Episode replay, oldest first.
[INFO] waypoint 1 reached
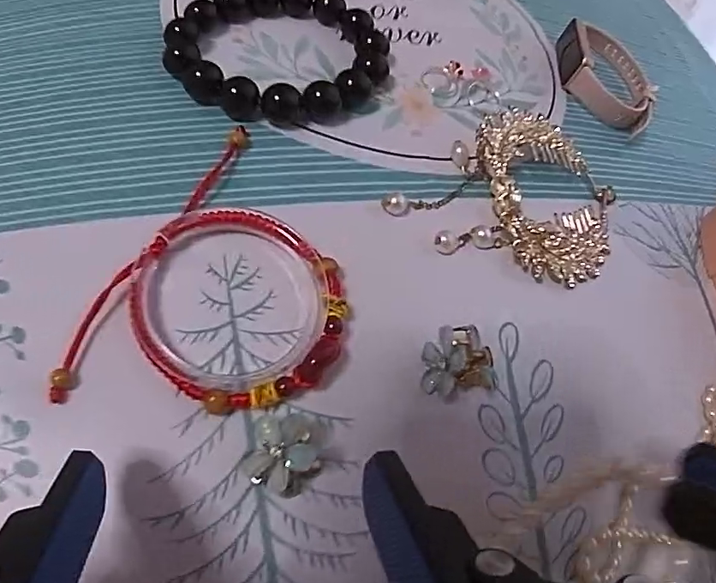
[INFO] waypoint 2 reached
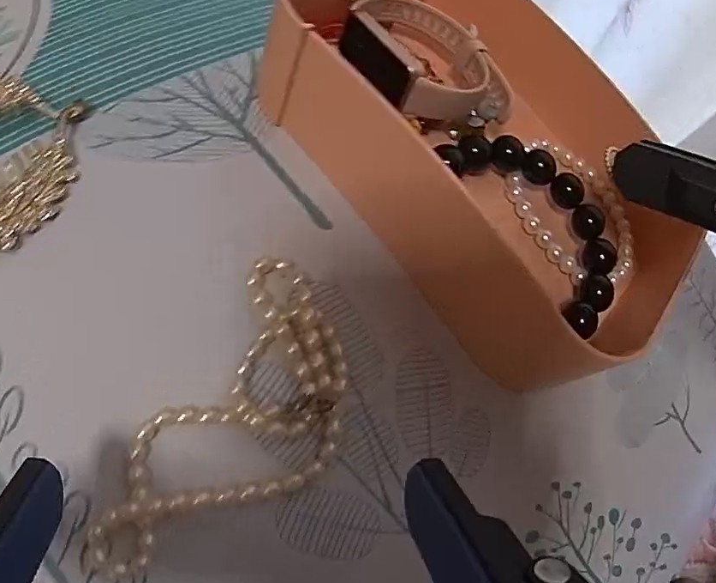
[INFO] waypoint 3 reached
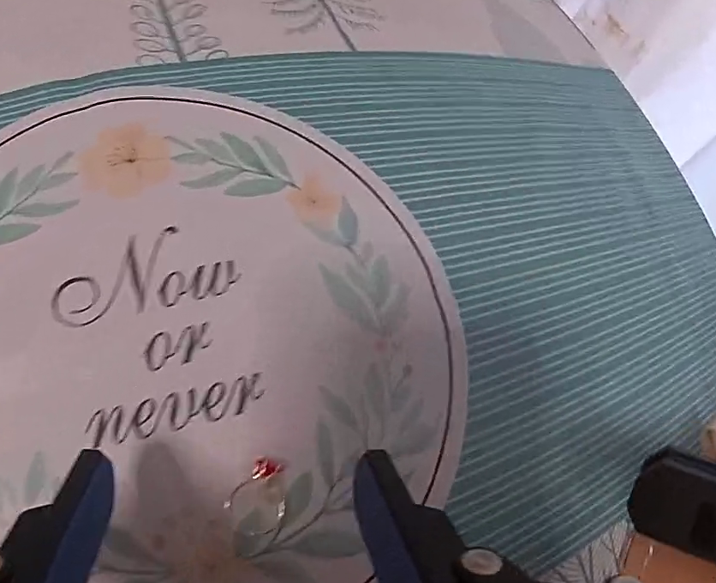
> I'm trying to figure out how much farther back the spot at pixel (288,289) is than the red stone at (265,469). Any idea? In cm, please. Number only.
2.5
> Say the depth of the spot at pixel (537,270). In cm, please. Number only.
21.2
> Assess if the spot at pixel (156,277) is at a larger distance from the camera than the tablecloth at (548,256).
Nope.
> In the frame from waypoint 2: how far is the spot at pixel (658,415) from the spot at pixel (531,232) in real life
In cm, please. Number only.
10.1
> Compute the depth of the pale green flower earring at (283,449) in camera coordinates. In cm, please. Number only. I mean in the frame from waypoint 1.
13.8
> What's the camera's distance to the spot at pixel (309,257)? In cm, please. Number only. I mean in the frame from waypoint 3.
17.6
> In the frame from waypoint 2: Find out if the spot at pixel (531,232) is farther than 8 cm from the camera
Yep.
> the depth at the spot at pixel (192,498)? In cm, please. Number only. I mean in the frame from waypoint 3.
13.3
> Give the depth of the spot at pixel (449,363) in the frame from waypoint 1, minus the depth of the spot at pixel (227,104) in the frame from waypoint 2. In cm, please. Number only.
-2.5
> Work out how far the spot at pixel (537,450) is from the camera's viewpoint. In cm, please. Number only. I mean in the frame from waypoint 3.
17.9
